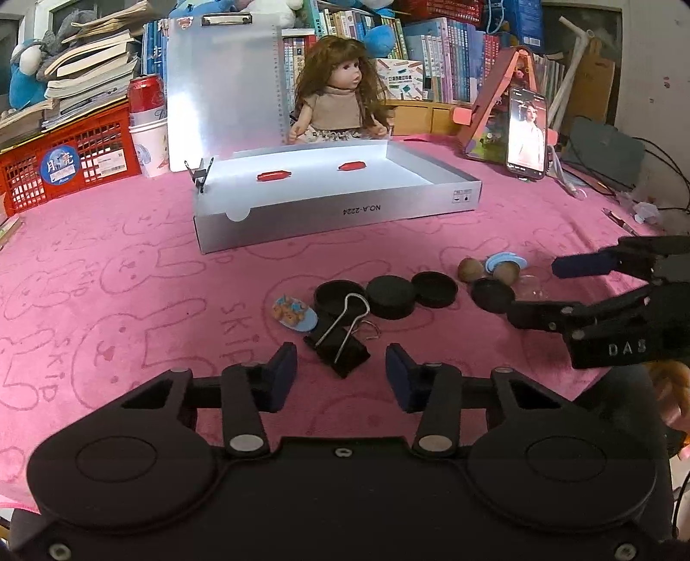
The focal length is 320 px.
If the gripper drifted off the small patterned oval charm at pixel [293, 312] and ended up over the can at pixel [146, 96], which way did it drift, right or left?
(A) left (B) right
A
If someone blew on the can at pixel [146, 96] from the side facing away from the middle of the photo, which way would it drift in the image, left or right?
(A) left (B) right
B
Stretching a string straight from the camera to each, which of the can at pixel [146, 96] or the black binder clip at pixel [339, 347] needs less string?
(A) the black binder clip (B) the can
A
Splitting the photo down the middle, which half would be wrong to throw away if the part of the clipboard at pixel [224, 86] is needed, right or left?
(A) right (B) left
B
